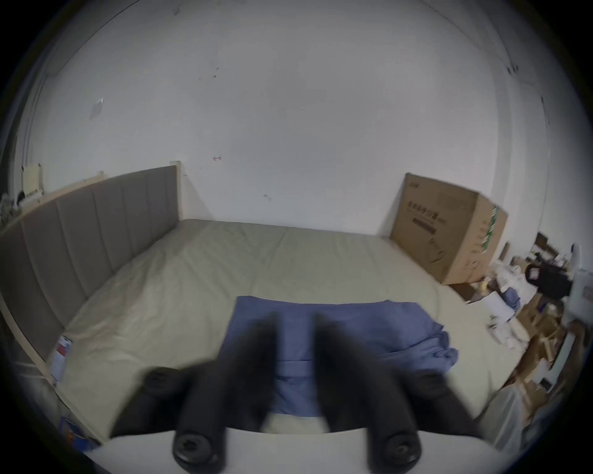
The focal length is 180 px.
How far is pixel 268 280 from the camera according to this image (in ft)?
1.93

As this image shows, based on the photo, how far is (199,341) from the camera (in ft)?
1.08

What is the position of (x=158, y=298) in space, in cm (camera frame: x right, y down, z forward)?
(-42.0, 18.4, 40.6)

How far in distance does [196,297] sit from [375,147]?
121.4 cm

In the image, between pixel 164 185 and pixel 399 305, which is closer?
pixel 399 305

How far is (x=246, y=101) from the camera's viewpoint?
78.9cm

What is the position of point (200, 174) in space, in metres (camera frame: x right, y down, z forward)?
(-0.602, -0.396, 0.945)

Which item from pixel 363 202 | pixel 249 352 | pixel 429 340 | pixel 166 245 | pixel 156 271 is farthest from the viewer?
pixel 363 202

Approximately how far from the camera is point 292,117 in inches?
33.80

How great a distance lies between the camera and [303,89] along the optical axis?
78.2cm

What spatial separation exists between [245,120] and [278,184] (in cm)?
44.6

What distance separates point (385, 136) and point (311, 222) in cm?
76.5

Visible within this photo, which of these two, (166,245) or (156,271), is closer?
(156,271)

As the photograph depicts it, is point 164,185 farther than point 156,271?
Yes

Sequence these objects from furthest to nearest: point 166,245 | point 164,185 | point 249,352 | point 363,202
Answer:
1. point 363,202
2. point 164,185
3. point 166,245
4. point 249,352

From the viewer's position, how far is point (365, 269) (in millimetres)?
740

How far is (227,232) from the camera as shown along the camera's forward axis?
90.7cm

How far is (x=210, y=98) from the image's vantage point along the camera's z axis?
0.75m

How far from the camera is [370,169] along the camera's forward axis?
3.345 ft

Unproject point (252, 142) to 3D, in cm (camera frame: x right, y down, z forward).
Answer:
(-25.7, -55.7, 90.3)

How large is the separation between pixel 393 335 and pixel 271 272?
1.522 feet

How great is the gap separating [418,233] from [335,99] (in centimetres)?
95.7

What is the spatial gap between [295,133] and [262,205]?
1.567 ft
